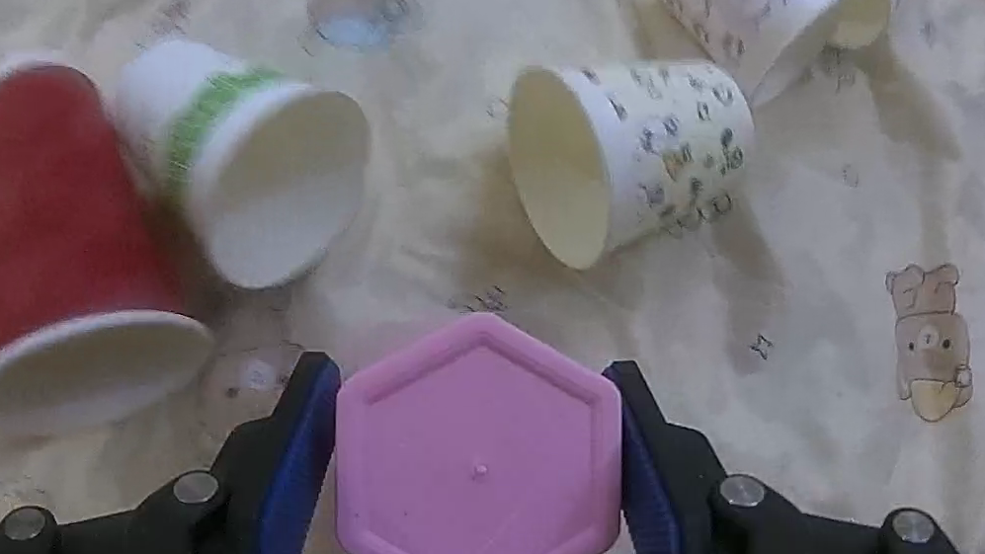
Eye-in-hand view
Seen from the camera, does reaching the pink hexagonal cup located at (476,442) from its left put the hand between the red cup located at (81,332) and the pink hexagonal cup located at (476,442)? Yes.
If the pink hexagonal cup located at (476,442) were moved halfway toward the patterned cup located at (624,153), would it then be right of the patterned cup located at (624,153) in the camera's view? No.
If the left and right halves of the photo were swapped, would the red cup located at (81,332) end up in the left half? No.
